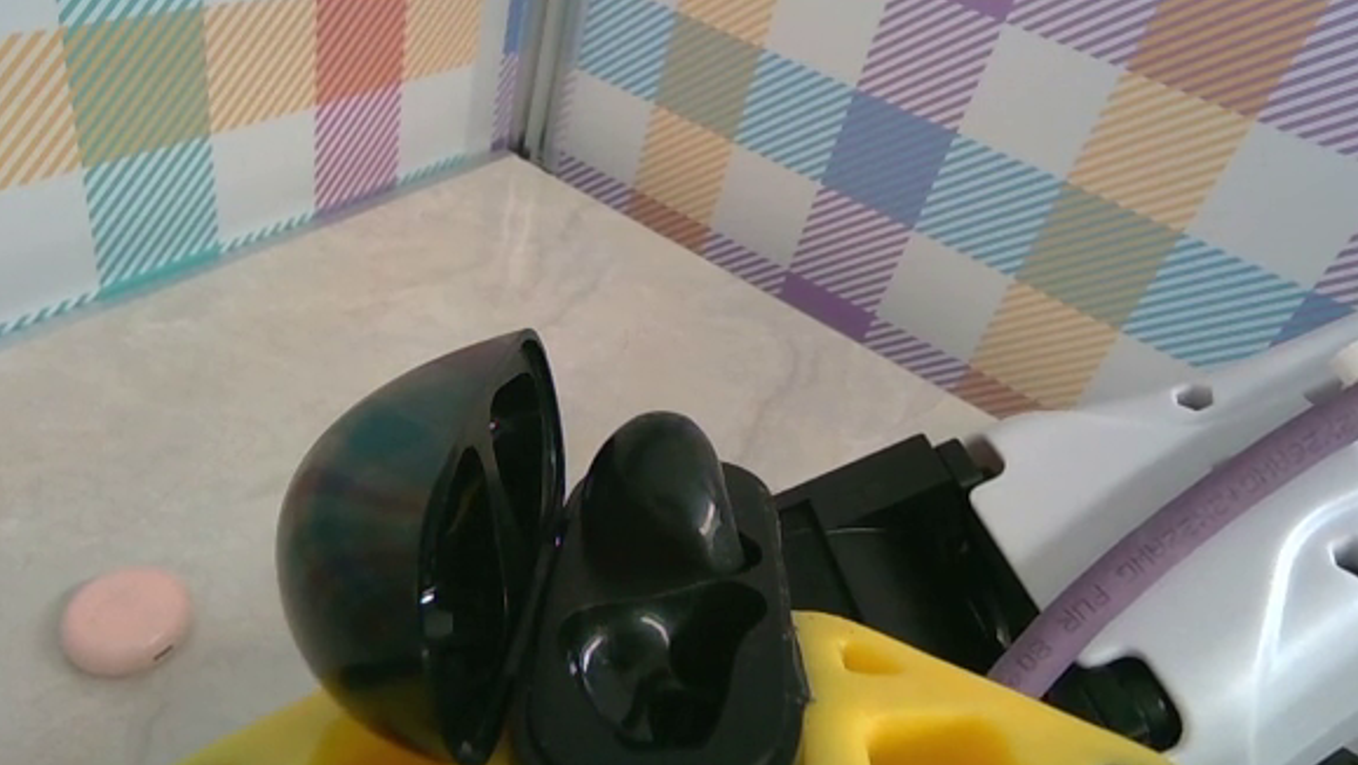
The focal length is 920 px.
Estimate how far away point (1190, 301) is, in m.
0.665
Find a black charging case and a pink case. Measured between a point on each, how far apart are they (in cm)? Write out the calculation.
Black charging case: at (669, 686), depth ≈ 7.3 cm
Pink case: at (125, 620), depth ≈ 39.7 cm
Gap across the image ≈ 25.2 cm
Depth gap = 39.7 − 7.3 = 32.4 cm
Distance = √(gap across the image² + depth gap²) = √(25.2² + 32.4²) = 41.0 cm
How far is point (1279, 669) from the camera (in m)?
0.123
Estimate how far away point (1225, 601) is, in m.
0.127
